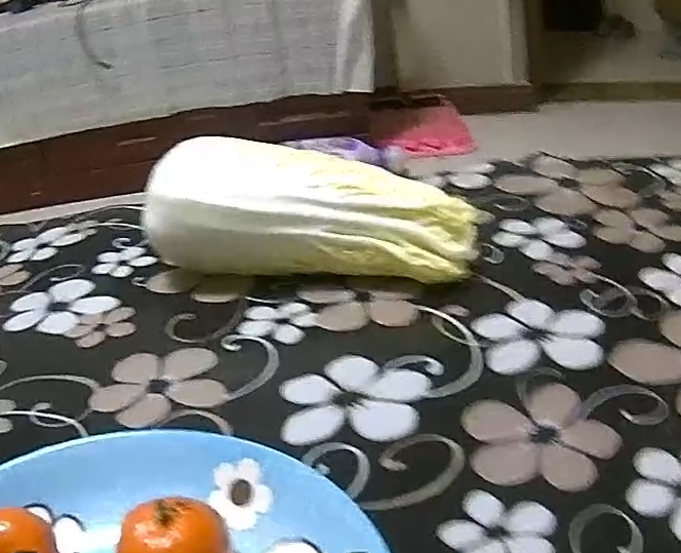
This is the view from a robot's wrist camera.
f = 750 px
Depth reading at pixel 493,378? around 370 millimeters
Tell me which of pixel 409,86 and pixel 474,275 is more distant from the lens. pixel 409,86
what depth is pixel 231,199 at around 443 millimeters
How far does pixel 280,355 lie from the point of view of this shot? around 402 millimeters
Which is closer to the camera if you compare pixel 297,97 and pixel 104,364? pixel 104,364
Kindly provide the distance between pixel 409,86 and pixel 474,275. around 1816 millimeters
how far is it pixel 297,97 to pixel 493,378 around 1512 millimeters
